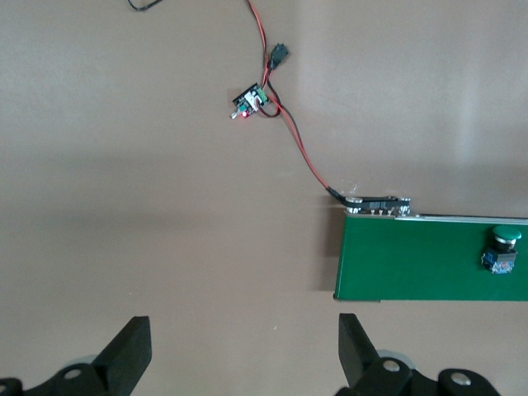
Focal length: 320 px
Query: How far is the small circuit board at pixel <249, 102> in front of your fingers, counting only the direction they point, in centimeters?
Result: Around 36.5 cm forward.
